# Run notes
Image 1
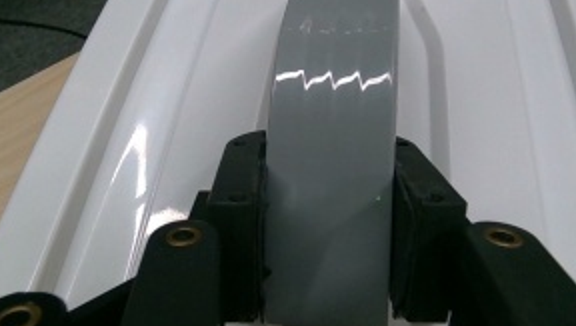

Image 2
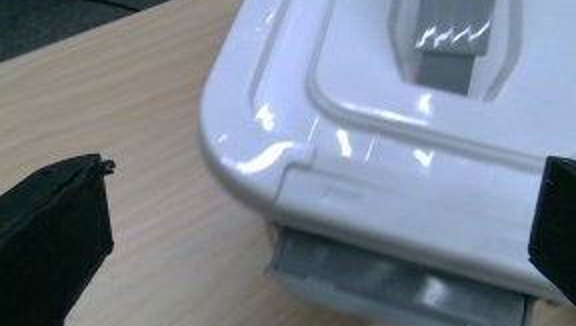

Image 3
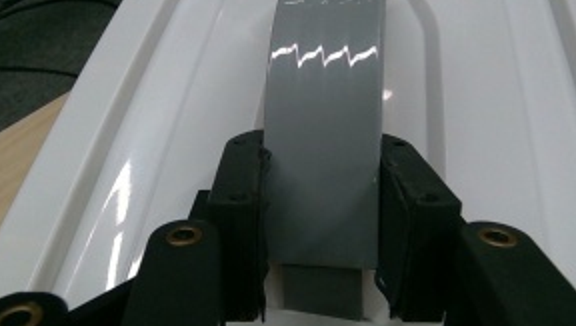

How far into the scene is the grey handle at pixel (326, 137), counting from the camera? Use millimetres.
That's 104 mm.
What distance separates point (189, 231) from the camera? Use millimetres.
I'd say 74 mm.
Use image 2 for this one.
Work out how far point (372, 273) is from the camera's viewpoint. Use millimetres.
Maybe 140 mm.
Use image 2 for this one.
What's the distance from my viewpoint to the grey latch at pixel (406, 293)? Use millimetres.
It's 138 mm away.
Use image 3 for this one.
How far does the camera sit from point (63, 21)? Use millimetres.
Approximately 1294 mm.
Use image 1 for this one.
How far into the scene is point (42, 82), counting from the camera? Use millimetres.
About 293 mm from the camera.
